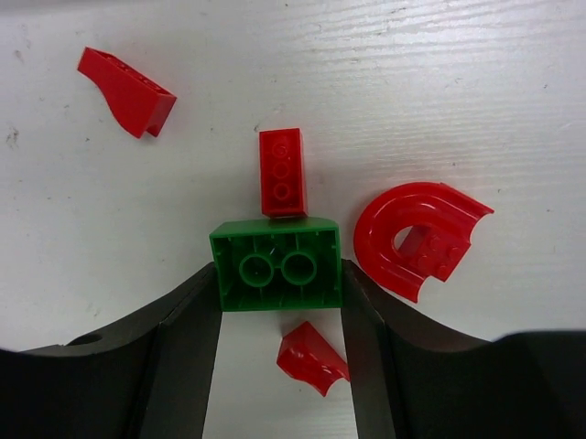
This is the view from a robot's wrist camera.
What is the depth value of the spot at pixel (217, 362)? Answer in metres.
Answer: 0.179 metres
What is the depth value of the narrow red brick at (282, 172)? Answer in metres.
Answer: 0.138 metres
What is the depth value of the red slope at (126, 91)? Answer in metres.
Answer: 0.134 metres
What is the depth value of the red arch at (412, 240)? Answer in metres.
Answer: 0.142 metres
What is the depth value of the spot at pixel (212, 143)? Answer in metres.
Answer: 0.150 metres
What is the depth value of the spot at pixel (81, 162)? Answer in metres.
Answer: 0.158 metres
